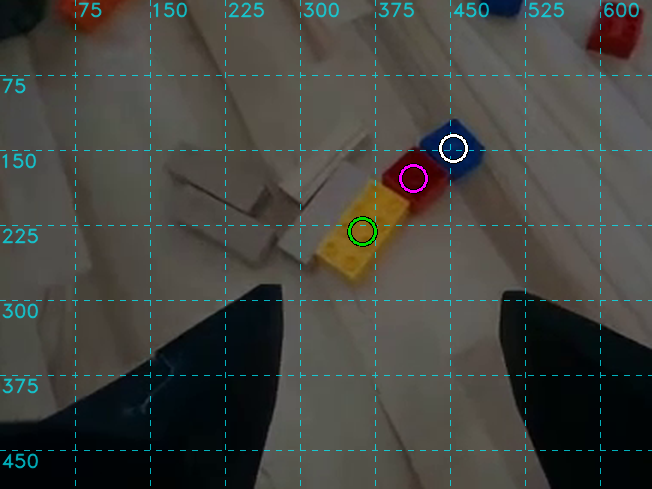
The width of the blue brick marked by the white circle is 1.5 inches.
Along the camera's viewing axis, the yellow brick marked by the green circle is 14.2 inches out.
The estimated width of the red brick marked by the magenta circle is 1.4 inches.
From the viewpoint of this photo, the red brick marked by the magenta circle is 14.5 inches away.
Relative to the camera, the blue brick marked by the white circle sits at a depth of 14.9 inches.
